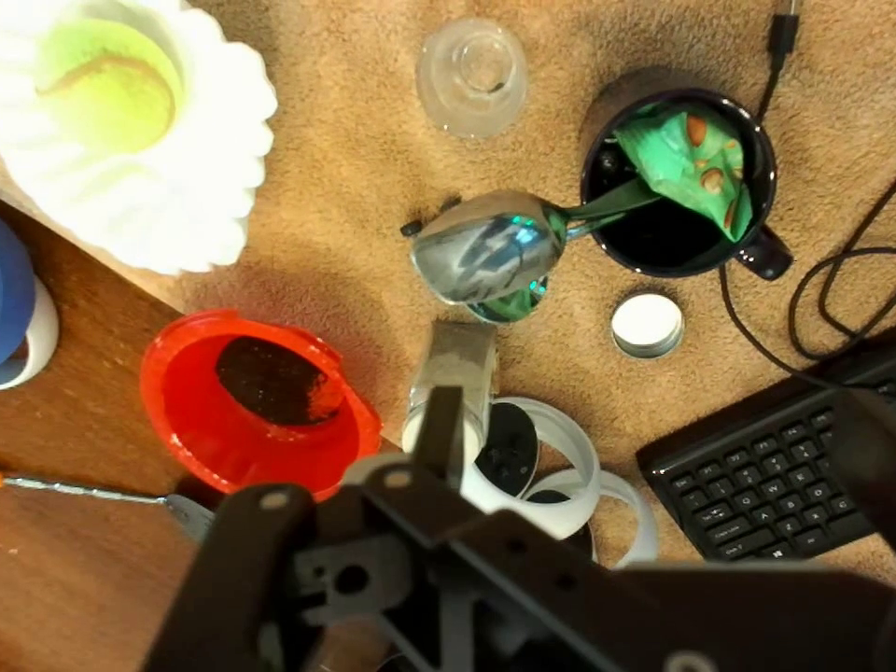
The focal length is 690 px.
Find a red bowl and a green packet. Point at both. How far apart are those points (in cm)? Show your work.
Red bowl: pixel (238, 451), depth ≈ 45.1 cm
Green packet: pixel (682, 147), depth ≈ 27.7 cm
Difference across the image ≈ 29.2 cm
Depth difference = 45.1 - 27.7 = 17.4 cm
Total distance = sqrt(difference across the image^2 + depth difference^2) = sqrt(29.2^2 + 17.4^2) = 34.0 cm
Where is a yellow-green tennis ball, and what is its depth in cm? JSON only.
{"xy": [105, 77], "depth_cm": 32.0}
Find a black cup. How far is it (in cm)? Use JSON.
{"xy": [662, 241], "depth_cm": 32.0}
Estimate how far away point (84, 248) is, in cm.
42.1
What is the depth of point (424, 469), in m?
0.120
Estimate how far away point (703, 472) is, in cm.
44.1
